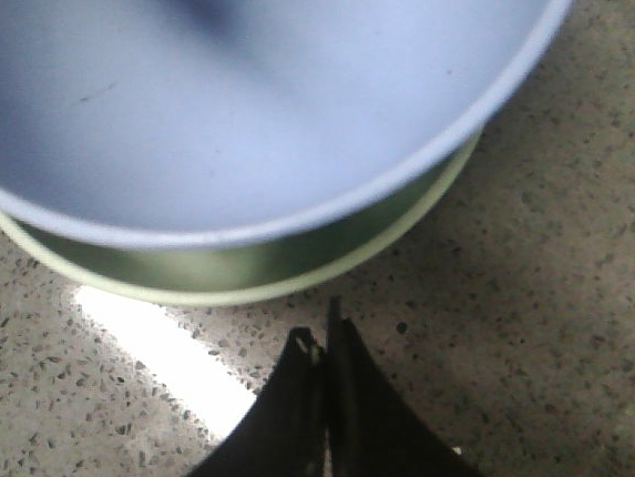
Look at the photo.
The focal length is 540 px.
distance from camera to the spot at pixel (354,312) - 167 mm
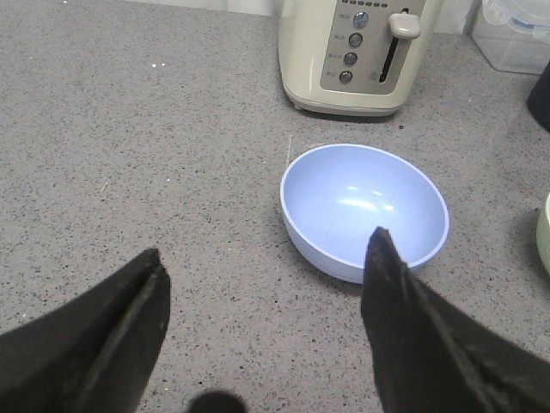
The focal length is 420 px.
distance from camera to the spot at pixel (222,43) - 602 mm
